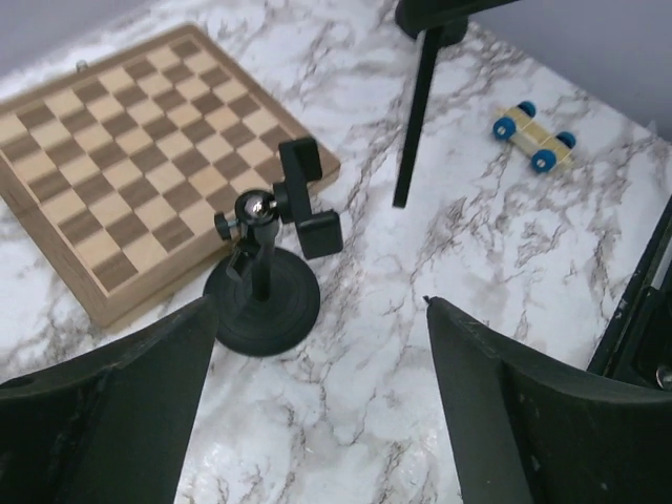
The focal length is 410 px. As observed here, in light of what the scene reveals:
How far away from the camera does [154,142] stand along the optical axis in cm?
43.7

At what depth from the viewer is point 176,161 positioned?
430 mm

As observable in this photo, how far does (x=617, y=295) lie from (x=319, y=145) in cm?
37.8

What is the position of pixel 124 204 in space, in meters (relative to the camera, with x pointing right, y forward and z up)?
(-0.211, 0.402, 0.052)

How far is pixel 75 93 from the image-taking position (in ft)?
1.48

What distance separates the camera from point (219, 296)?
38.5cm

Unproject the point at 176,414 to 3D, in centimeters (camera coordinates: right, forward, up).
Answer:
(-4.6, 11.5, -4.4)

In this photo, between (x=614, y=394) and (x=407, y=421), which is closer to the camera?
(x=614, y=394)

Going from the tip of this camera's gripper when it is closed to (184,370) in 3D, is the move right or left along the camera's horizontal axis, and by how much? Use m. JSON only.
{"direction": "left", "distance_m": 0.039}

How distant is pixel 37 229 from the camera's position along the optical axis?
14.97 inches

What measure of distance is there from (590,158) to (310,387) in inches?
18.69

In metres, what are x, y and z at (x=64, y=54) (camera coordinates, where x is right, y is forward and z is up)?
(-0.342, 0.507, 0.253)

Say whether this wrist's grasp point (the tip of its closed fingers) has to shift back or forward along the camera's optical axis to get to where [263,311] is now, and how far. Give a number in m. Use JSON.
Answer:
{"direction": "forward", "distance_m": 0.234}

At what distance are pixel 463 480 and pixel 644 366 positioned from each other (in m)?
0.42

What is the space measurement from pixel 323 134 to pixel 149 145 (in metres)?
0.20

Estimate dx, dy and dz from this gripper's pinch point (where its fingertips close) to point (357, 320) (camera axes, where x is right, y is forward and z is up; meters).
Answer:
(0.025, 0.261, -0.045)

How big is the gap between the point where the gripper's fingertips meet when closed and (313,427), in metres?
0.25

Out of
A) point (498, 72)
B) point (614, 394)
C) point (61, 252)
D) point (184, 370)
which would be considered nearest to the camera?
point (614, 394)

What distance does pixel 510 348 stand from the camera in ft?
0.32

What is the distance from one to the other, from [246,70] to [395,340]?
391mm

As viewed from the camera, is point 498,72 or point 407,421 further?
point 498,72

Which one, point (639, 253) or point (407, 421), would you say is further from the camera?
point (639, 253)

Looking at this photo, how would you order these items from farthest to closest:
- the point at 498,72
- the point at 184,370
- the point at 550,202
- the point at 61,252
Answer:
the point at 498,72
the point at 550,202
the point at 61,252
the point at 184,370

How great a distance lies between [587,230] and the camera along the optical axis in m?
0.49

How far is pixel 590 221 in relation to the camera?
0.50 m

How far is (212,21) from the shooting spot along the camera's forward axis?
1.852ft

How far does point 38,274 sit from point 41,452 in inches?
15.88
